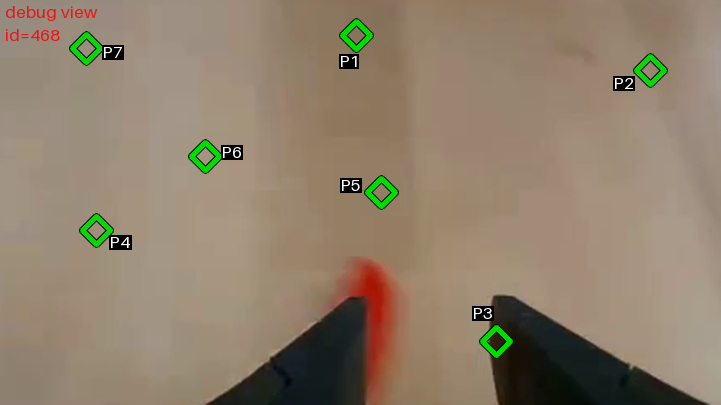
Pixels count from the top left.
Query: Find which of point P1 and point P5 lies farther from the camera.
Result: point P1
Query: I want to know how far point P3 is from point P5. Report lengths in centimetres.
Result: approximately 7.2 centimetres
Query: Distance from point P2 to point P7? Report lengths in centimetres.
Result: approximately 19.7 centimetres
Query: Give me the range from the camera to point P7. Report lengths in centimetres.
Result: approximately 16.9 centimetres
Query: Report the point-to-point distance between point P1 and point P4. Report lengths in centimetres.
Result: approximately 10.5 centimetres
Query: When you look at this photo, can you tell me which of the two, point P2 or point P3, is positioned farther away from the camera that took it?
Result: point P2
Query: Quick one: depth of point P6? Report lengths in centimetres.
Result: approximately 15.7 centimetres
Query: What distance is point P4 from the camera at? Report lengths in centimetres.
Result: approximately 14.2 centimetres
